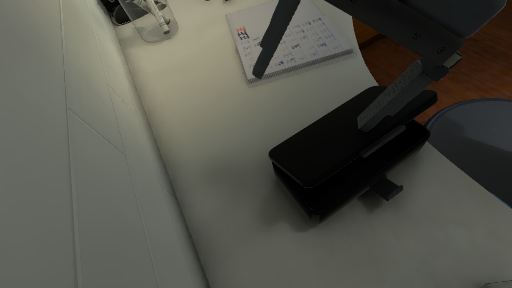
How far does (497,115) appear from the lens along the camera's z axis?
867 mm

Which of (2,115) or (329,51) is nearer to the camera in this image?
(2,115)

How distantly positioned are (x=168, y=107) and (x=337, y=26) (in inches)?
15.42

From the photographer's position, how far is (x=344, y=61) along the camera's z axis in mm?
446

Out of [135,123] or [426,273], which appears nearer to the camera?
[426,273]

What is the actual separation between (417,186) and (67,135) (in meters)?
0.36

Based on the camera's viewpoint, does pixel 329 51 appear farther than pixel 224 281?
Yes

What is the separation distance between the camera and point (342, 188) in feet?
1.01

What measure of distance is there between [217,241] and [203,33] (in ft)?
1.64

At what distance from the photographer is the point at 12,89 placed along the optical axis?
143mm

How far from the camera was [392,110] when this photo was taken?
0.22 metres

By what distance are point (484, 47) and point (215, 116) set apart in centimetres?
179.4

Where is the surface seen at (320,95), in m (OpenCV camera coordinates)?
(0.111, -0.083, 0.409)

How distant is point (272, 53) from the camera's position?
8.17 inches

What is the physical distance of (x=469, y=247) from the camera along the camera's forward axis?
252 millimetres

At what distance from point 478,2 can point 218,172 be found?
0.31 metres

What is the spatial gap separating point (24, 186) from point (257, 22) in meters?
0.56

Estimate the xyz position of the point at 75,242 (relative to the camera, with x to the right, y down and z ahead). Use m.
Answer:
(-0.095, 0.052, 0.126)

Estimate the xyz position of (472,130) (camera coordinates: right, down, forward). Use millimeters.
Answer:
(773, -48, 852)

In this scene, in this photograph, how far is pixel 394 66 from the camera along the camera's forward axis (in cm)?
144.2

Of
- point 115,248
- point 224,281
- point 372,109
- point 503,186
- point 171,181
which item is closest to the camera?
point 115,248

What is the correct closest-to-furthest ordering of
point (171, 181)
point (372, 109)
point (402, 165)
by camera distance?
1. point (372, 109)
2. point (402, 165)
3. point (171, 181)

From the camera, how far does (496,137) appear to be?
822mm
